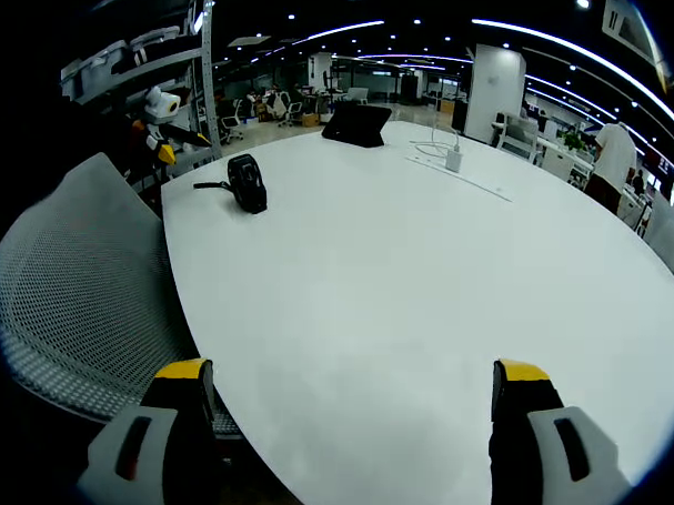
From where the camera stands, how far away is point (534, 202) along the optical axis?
41.6 cm

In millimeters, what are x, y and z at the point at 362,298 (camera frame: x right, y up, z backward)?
(26, -46, -234)

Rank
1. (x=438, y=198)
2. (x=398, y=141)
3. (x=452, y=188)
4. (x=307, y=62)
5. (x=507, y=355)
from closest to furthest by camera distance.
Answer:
(x=507, y=355), (x=438, y=198), (x=452, y=188), (x=398, y=141), (x=307, y=62)

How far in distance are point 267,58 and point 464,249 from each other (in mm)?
7197

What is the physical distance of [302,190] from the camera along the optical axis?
0.427m

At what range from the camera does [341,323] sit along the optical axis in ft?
0.696

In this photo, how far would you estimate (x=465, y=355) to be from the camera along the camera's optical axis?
17.5cm

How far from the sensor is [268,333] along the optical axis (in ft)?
0.667

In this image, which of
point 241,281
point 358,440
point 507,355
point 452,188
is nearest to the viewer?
point 358,440

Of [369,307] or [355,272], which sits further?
[355,272]

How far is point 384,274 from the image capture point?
25.8 centimetres

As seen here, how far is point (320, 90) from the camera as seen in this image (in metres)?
4.839

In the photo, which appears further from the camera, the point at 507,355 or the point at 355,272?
the point at 355,272

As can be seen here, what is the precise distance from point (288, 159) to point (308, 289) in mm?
457

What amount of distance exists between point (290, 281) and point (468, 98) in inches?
238.28

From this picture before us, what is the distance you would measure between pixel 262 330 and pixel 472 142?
1095mm

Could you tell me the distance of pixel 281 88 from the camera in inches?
200.42

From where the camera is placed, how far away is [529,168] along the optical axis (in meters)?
0.653

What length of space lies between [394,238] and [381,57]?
7.173 metres

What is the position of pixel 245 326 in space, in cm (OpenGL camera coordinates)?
(-8.9, -7.2, -20.9)

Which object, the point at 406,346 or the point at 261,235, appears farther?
the point at 261,235

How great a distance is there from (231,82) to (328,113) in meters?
2.912

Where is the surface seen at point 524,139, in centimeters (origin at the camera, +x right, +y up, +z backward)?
(228.9, 140.8, -195.1)
